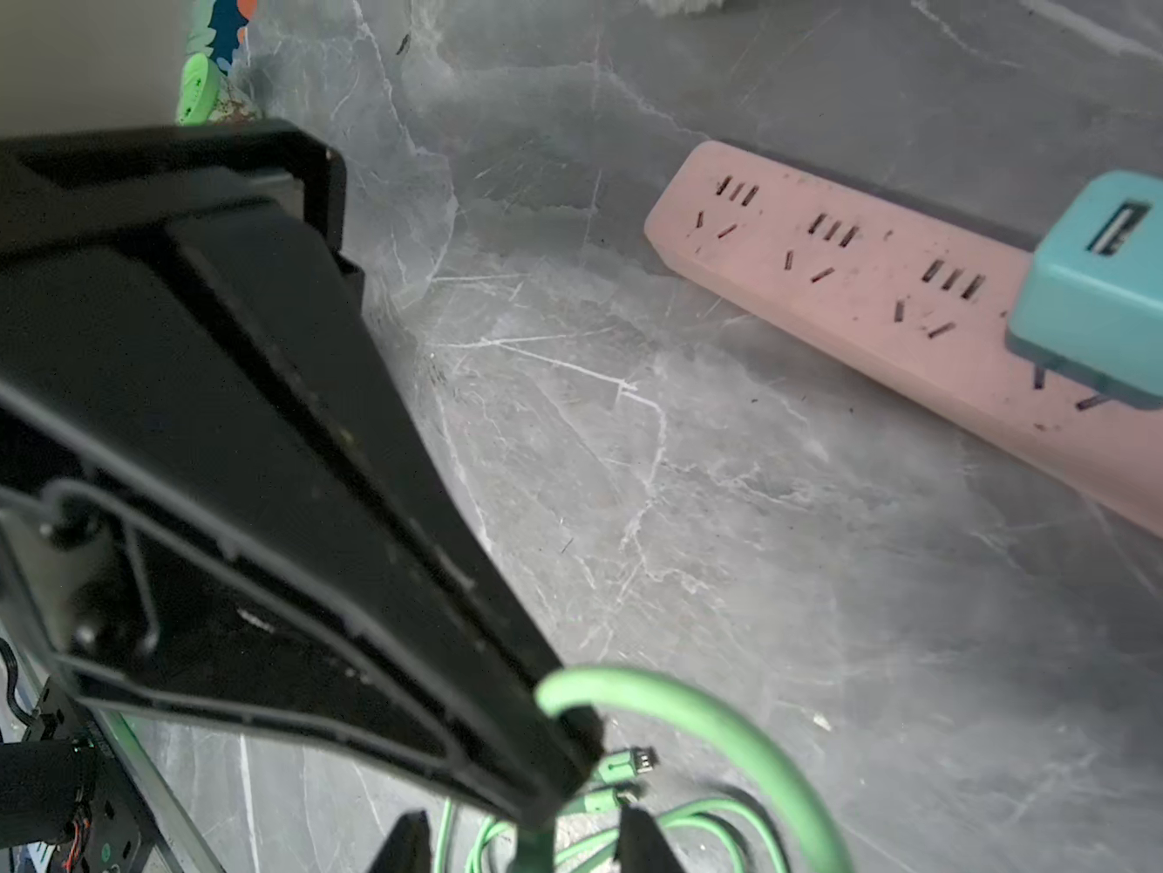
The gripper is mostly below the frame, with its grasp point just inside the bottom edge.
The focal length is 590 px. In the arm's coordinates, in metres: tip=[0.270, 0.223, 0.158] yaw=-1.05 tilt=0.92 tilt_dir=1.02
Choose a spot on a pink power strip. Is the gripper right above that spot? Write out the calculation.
Pink power strip: at (908, 299)
Spot straight below the gripper: (725, 772)
Offset right in the image ≈ 0.079 m
Offset up in the image ≈ 0.137 m
Image right, in the arm's axes = (cos(yaw), sin(yaw)) = (cos(-1.05), sin(-1.05)) = (0.498, -0.867)
Image up, in the arm's axes = (-sin(yaw), cos(yaw)) = (0.867, 0.498)
Move = offset right × image right + offset up × image up = 0.079 × (0.498, -0.867) + 0.137 × (0.867, 0.498) = (0.158, 0.000) m
New position = tip + move = (0.270, 0.223) + (0.158, 0.000) = (0.428, 0.223) m
Distance to move = √(0.158² + 0.000²) = 0.158 m
Lined up (within 0.02 m)? 0.158 ≥ 0.02, so no
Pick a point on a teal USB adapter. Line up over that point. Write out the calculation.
Teal USB adapter: at (1146, 289)
Spot straight below the gripper: (725, 772)
Offset right in the image ≈ 0.114 m
Offset up in the image ≈ 0.098 m
Image right, in the arm's axes = (cos(yaw), sin(yaw)) = (cos(-1.05), sin(-1.05)) = (0.498, -0.867)
Image up, in the arm's axes = (-sin(yaw), cos(yaw)) = (0.867, 0.498)
Move = offset right × image right + offset up × image up = 0.114 × (0.498, -0.867) + 0.098 × (0.867, 0.498) = (0.142, -0.050) m
New position = tip + move = (0.270, 0.223) + (0.142, -0.050) = (0.412, 0.173) m
Distance to move = √(0.142² + (-0.050)²) = 0.151 m
Lined up to begin with (within 0.02 m)? 0.151 ≥ 0.02, so no
